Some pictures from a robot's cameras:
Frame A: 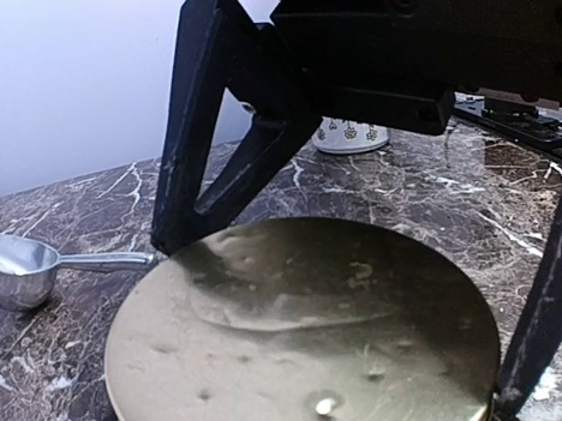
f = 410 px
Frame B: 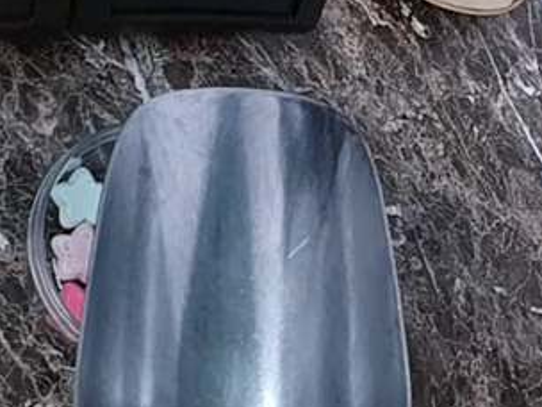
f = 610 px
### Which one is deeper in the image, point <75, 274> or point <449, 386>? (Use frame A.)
Point <75, 274>, by depth.

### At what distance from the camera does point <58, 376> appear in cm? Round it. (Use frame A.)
I'd estimate 18 cm.

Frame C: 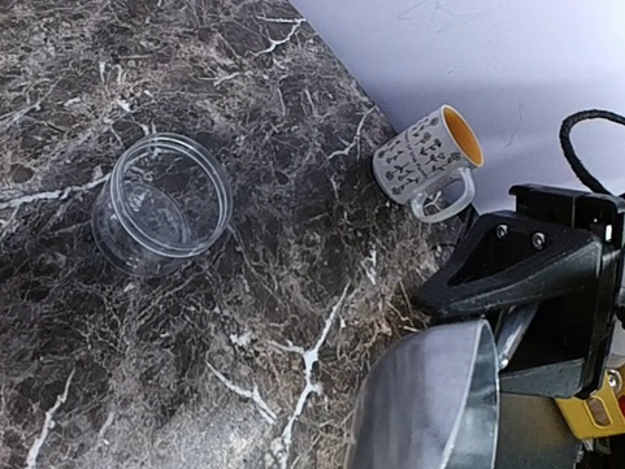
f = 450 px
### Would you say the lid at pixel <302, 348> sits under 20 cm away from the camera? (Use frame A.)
yes

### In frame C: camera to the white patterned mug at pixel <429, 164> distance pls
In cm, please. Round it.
Looks like 51 cm.

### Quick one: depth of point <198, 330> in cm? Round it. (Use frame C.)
About 31 cm from the camera.

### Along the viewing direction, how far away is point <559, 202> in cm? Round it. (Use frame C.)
Point <559, 202> sits about 19 cm away.

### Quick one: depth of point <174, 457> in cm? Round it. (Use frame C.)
About 25 cm.

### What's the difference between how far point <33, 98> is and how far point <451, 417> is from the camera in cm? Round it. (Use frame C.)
Roughly 20 cm farther from the camera.

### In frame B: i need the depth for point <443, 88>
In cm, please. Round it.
Depth: 37 cm.

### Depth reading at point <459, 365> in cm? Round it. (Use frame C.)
About 9 cm from the camera.

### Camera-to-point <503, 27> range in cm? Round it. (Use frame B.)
Looks like 42 cm.

